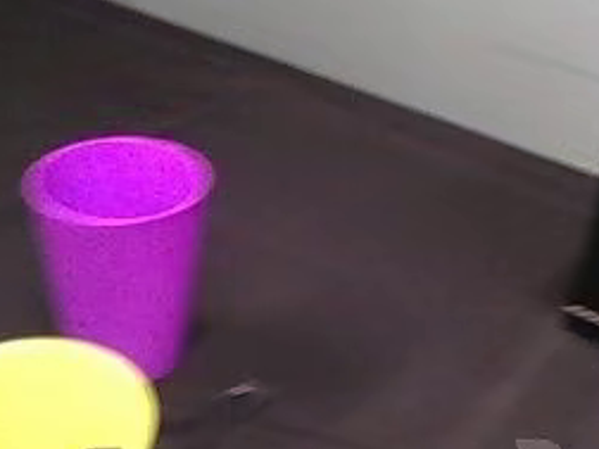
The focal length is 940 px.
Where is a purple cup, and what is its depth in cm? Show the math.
Location: (150, 186)
Endpoints: (37, 236), (196, 264)
Size in pixels = √((196 - 37)² + (264 - 236)²) = 161 px
Physical size ≈ 5.9 cm
Depth = focal length · physical size / size in pixels = 940 · 5.9 / 161 = 34.4 cm
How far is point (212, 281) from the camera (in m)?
0.427
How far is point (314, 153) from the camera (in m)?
0.540
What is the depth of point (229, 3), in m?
1.032
